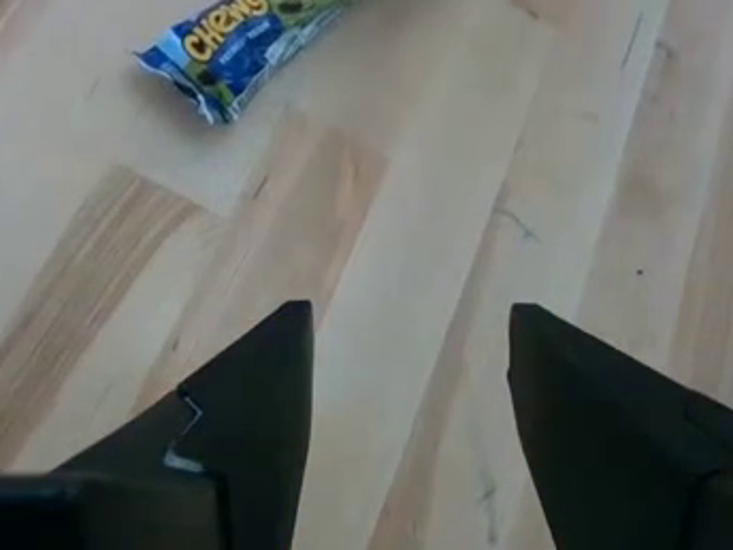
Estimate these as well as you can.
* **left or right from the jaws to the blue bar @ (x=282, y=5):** left
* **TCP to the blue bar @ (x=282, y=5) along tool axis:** 15.6 centimeters
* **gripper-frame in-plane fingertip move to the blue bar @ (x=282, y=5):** left 3.4 centimeters; up 4.1 centimeters
